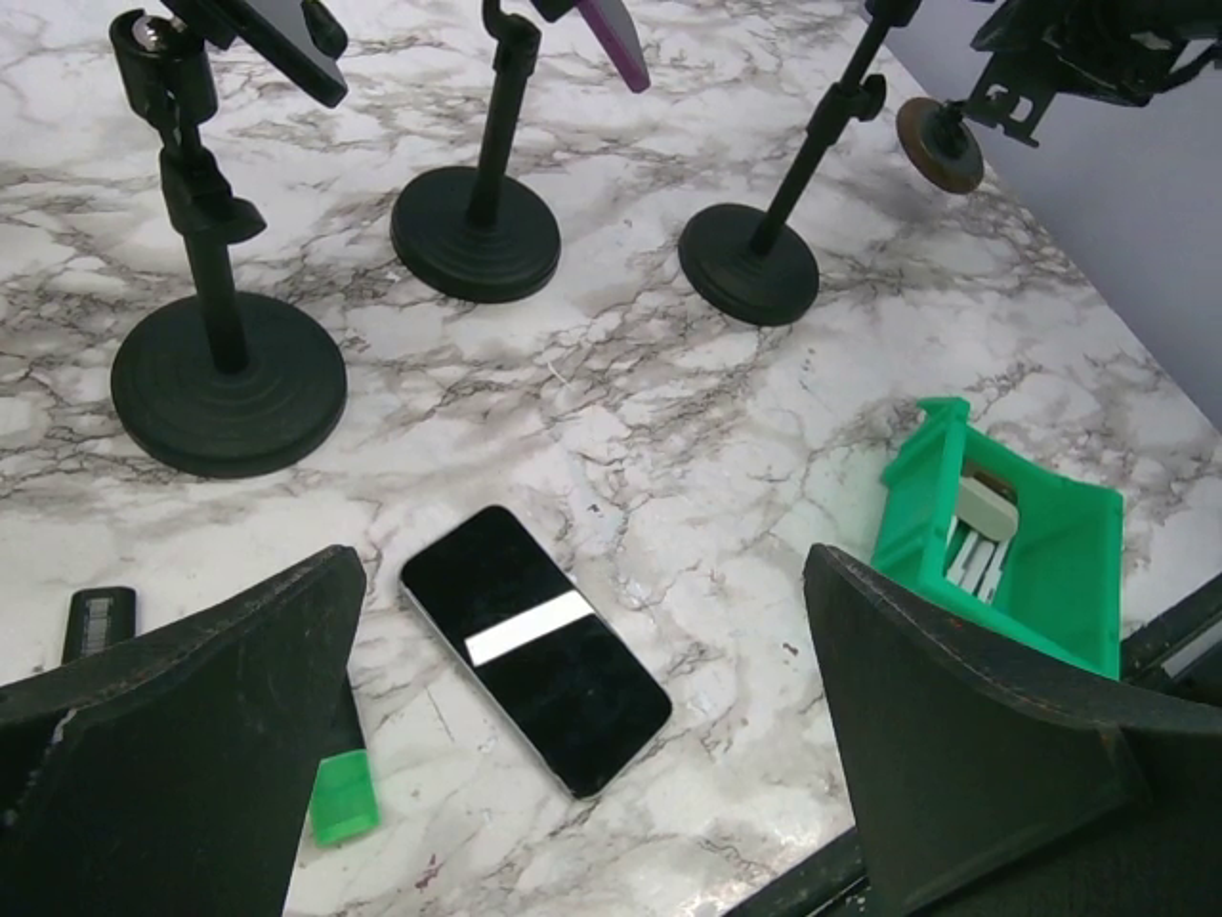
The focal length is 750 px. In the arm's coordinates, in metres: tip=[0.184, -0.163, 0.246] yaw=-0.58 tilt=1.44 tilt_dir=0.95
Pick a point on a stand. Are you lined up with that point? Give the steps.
Stand: at (226, 381)
Going straight down, the gripper lands at: (452, 773)
Offset right in the image ≈ -0.138 m
Offset up in the image ≈ 0.176 m
Image right, in the arm's axes = (cos(yaw), sin(yaw)) = (cos(-0.58), sin(-0.58)) = (0.836, -0.548)
Image up, in the arm's axes = (-sin(yaw), cos(yaw)) = (0.548, 0.836)
Move = offset right × image right + offset up × image up = -0.138 × (0.836, -0.548) + 0.176 × (0.548, 0.836) = (-0.019, 0.223) m
Goal = tip + move = (0.184, -0.163) + (-0.019, 0.223) = (0.165, 0.060) m
Distance to move = √((-0.019)² + 0.223²) = 0.224 m
Lined up (within 0.02 m)? 0.224 ≥ 0.02, so no
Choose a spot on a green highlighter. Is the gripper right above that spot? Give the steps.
Green highlighter: at (340, 803)
Going straight down, the gripper lands at: (452, 773)
Offset right in the image ≈ -0.046 m
Offset up in the image ≈ -0.017 m
Image right, in the arm's axes = (cos(yaw), sin(yaw)) = (cos(-0.58), sin(-0.58)) = (0.836, -0.548)
Image up, in the arm's axes = (-sin(yaw), cos(yaw)) = (0.548, 0.836)
Move = offset right × image right + offset up × image up = -0.046 × (0.836, -0.548) + (-0.017) × (0.548, 0.836) = (-0.048, 0.011) m
Goal = tip + move = (0.184, -0.163) + (-0.048, 0.011) = (0.136, -0.152) m
Distance to move = √((-0.048)² + 0.011²) = 0.049 m
Lined up (within 0.02 m)? 0.049 ≥ 0.02, so no
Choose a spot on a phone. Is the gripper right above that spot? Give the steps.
Phone: at (499, 600)
Going straight down, the gripper lands at: (452, 773)
Offset right in the image ≈ 0.013 m
Offset up in the image ≈ 0.081 m
Image right, in the arm's axes = (cos(yaw), sin(yaw)) = (cos(-0.58), sin(-0.58)) = (0.836, -0.548)
Image up, in the arm's axes = (-sin(yaw), cos(yaw)) = (0.548, 0.836)
Move = offset right × image right + offset up × image up = 0.013 × (0.836, -0.548) + 0.081 × (0.548, 0.836) = (0.055, 0.061) m
Goal = tip + move = (0.184, -0.163) + (0.055, 0.061) = (0.239, -0.102) m
Distance to move = √(0.055² + 0.061²) = 0.082 m
Lined up (within 0.02 m)? 0.082 ≥ 0.02, so no
